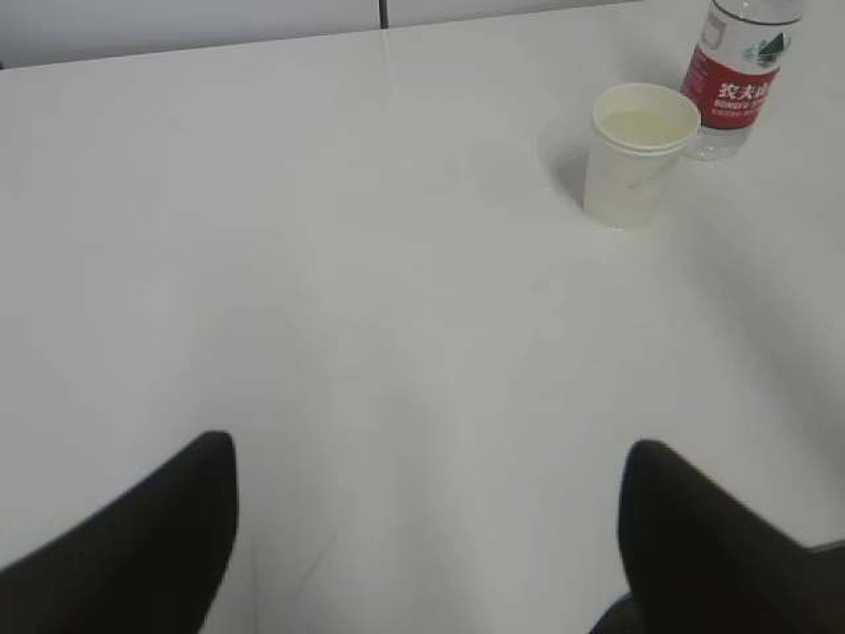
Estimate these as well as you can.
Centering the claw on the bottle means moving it twenty-one centimetres to the right and eight centimetres up.
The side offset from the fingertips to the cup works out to fourteen centimetres to the right.
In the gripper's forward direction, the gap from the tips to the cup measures thirty-five centimetres.
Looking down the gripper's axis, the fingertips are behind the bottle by thirty-seven centimetres.
